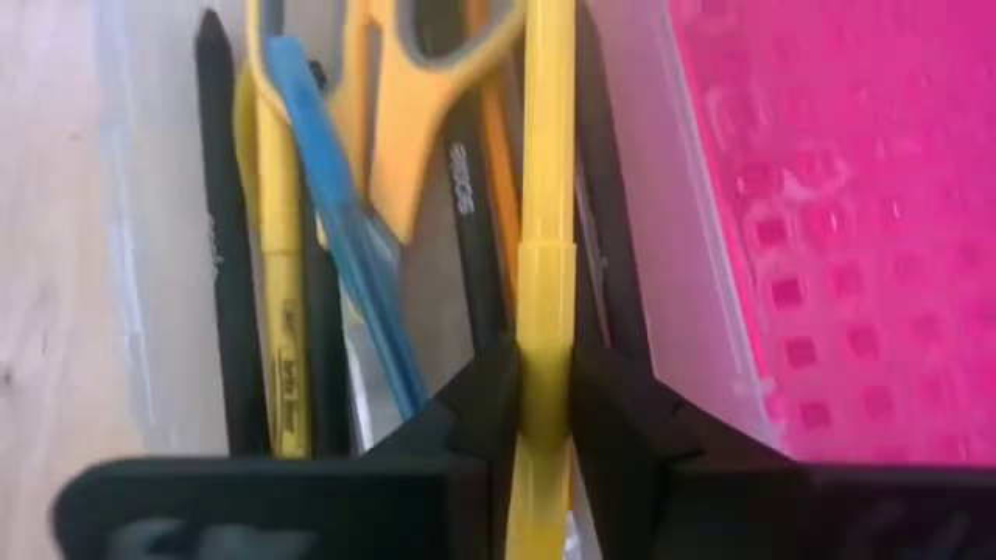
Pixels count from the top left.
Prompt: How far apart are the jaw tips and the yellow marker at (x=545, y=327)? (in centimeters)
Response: 1.8 centimetres in a straight line.

